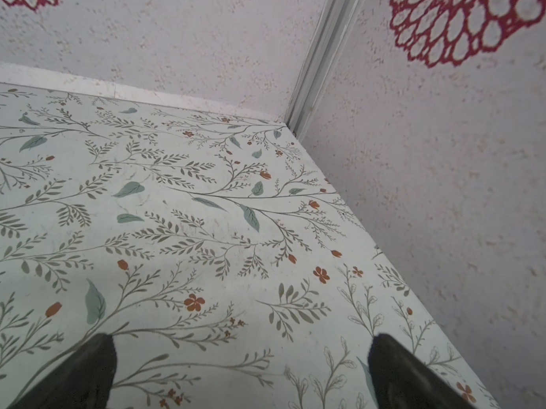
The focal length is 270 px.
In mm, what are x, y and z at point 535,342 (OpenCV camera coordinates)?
(229, 114, 265)

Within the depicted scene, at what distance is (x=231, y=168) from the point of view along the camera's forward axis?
1.142 feet

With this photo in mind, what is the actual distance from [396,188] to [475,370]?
201 mm

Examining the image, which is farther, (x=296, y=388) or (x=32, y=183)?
(x=32, y=183)

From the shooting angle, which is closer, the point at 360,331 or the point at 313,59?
the point at 360,331

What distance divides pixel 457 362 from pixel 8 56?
24.81 inches

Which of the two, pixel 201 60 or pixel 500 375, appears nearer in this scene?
pixel 500 375

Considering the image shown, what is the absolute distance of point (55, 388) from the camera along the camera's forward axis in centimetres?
6.2

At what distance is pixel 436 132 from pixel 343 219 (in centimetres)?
14.4

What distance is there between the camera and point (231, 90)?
49.0 centimetres

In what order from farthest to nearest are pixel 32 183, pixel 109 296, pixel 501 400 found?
pixel 501 400 > pixel 32 183 > pixel 109 296

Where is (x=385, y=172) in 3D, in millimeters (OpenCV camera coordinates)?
(157, -44, 396)

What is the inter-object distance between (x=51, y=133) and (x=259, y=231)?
0.856 ft

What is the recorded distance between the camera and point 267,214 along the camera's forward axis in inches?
12.02

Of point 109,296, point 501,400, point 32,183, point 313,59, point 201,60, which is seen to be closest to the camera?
point 109,296

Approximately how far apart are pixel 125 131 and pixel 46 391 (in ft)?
1.071

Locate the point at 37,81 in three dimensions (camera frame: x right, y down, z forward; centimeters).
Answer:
(-34.5, -17.0, 34.7)

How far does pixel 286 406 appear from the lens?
0.175 meters

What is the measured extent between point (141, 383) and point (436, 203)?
342mm

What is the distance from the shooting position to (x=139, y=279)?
19.6 cm

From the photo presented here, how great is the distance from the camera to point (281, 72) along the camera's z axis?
1.657 feet

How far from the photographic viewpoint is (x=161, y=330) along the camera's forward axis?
0.583ft

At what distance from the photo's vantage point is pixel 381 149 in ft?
1.314
